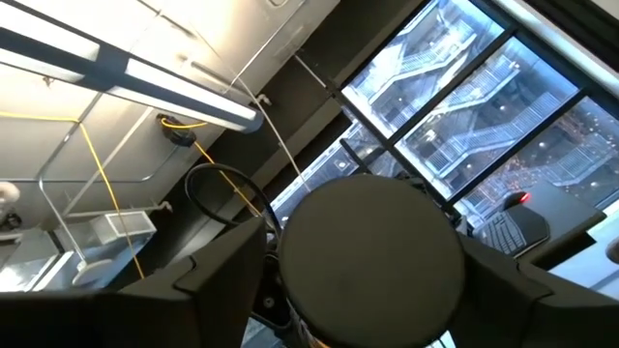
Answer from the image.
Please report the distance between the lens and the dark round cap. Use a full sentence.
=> The camera sees the dark round cap at a depth of 0.083 metres.
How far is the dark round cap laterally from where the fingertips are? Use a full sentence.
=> The lateral offset of the dark round cap from the gripper fingertips is 0.006 metres to the right.
